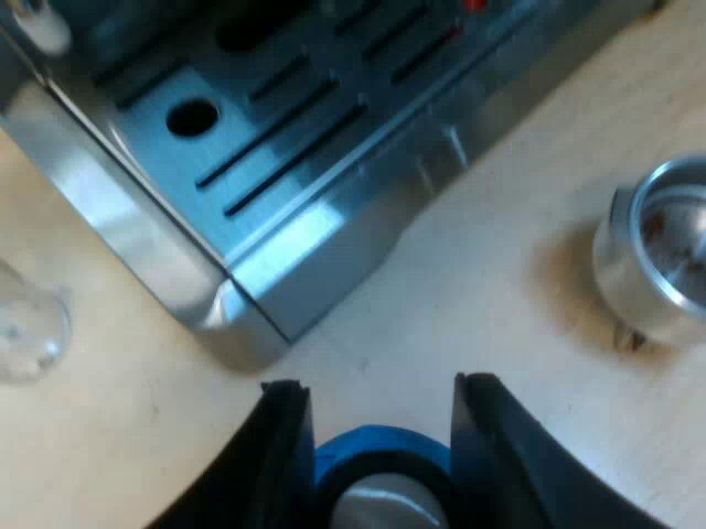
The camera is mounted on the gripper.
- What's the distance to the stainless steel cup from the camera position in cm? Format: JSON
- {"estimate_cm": 23}
